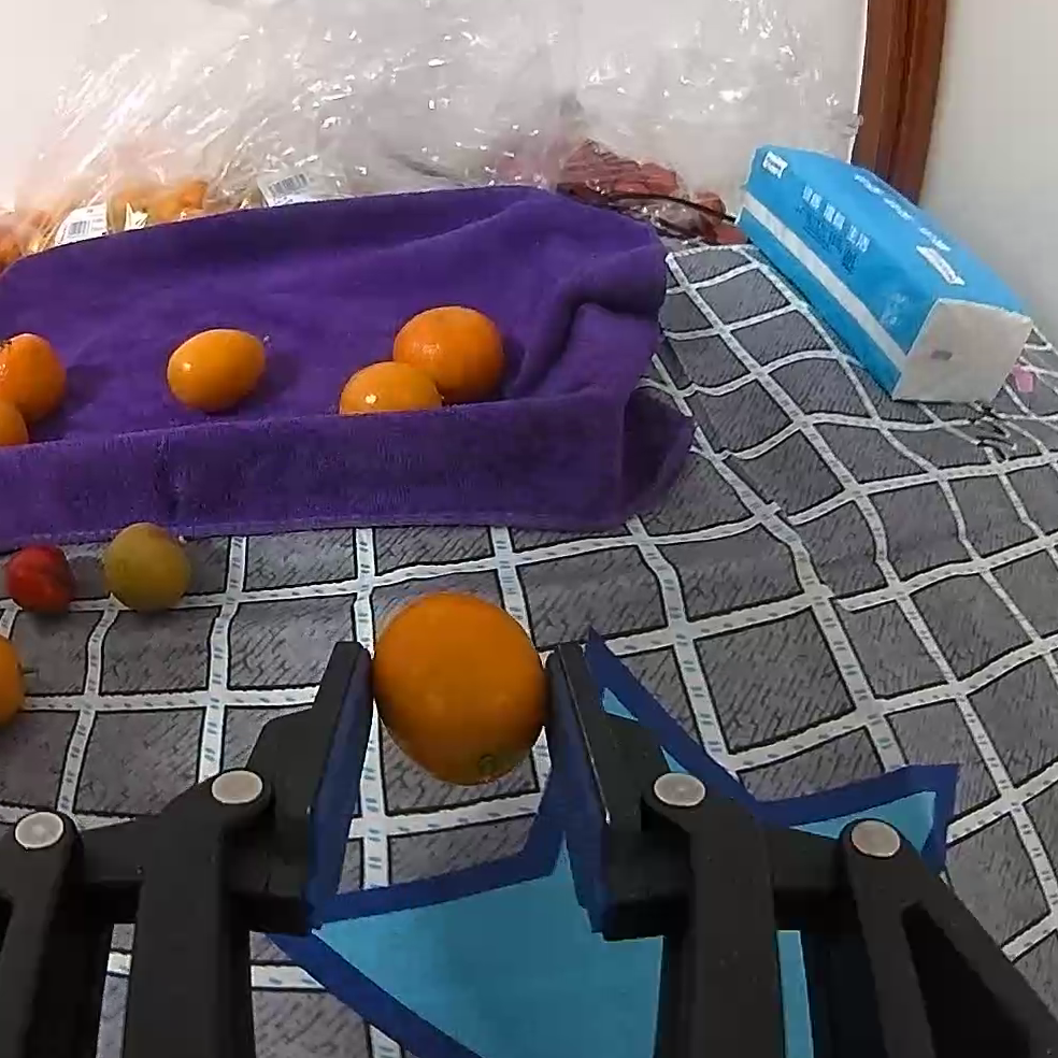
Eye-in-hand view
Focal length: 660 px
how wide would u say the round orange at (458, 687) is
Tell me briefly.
The round orange at (458, 687): about 28 millimeters.
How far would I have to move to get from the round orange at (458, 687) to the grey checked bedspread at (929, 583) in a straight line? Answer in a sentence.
My estimate is 168 millimeters.
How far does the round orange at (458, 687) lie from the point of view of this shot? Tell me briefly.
100 millimeters from the camera.
